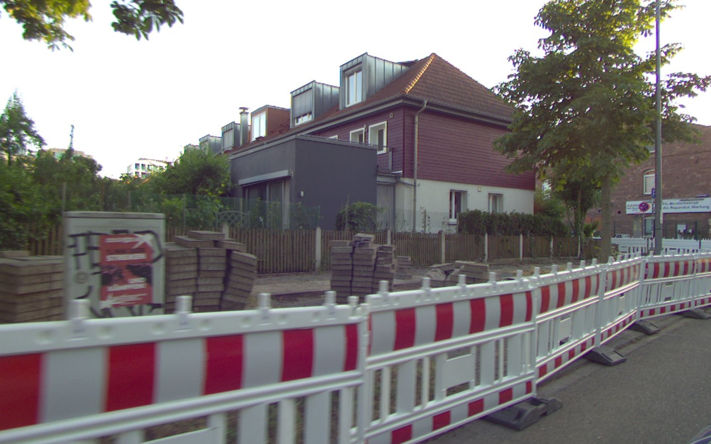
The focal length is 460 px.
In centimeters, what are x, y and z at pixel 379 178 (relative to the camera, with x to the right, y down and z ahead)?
(86, -156, 1698)

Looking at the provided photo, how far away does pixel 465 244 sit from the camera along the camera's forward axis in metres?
16.2

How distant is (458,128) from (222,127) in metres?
21.2

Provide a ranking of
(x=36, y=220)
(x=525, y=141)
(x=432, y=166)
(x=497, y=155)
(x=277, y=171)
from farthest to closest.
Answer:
(x=497, y=155) > (x=432, y=166) > (x=277, y=171) > (x=525, y=141) > (x=36, y=220)

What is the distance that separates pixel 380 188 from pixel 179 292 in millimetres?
12774

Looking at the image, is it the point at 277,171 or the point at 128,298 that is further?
the point at 277,171

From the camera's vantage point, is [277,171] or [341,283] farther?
[277,171]

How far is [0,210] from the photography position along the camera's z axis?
8090 mm

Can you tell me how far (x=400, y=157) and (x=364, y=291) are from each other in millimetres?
11228

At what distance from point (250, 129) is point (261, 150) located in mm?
14123

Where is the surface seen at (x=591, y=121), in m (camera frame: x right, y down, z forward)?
(5.26, -2.17, 10.50)

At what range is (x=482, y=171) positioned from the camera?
65.3 feet

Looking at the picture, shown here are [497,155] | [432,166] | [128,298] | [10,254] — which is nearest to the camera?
[10,254]

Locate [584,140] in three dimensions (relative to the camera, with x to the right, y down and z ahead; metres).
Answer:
(5.78, -1.98, 11.86)

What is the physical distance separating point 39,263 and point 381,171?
1371 cm

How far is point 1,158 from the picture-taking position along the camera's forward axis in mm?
15731

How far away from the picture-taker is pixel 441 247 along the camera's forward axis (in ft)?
49.9

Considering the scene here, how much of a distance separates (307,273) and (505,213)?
32.3 ft

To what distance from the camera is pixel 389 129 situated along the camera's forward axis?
18.0m

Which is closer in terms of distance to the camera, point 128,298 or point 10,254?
point 10,254

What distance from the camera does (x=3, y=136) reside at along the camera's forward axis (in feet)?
53.4

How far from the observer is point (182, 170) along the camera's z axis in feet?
49.3

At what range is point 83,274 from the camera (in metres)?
3.59
